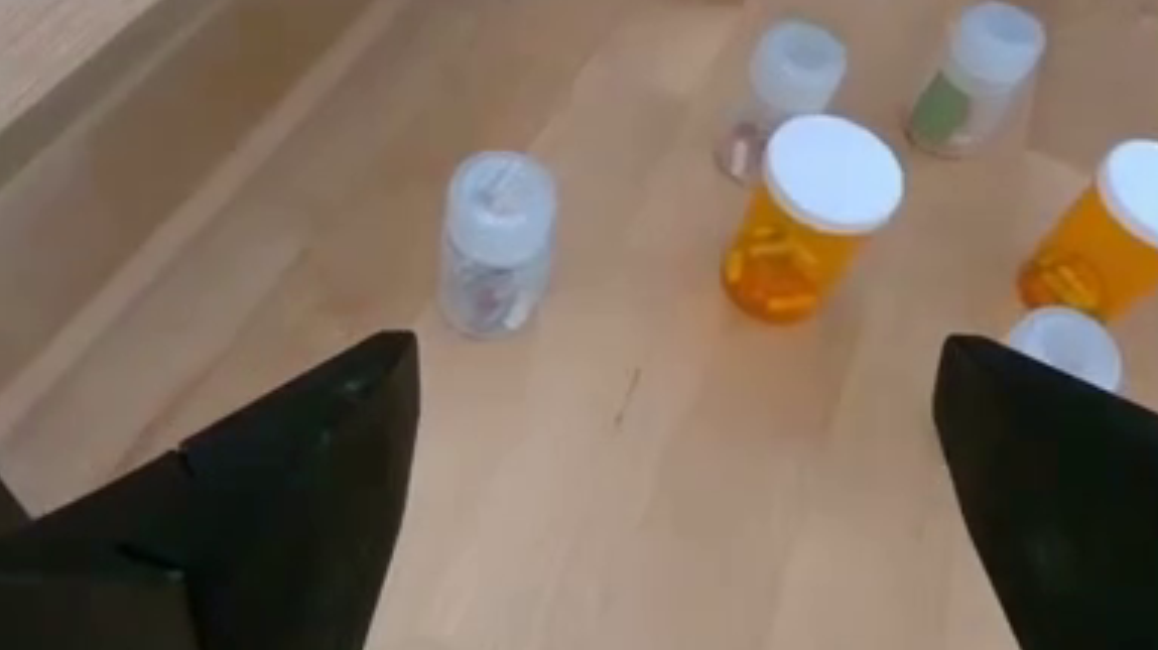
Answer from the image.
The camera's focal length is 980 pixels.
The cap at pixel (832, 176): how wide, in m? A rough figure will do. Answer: 0.05 metres
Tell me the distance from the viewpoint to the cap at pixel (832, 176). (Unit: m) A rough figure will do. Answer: 0.32 metres
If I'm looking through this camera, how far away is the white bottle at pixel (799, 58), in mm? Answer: 357 millimetres
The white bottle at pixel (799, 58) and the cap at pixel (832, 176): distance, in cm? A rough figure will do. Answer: 6 centimetres
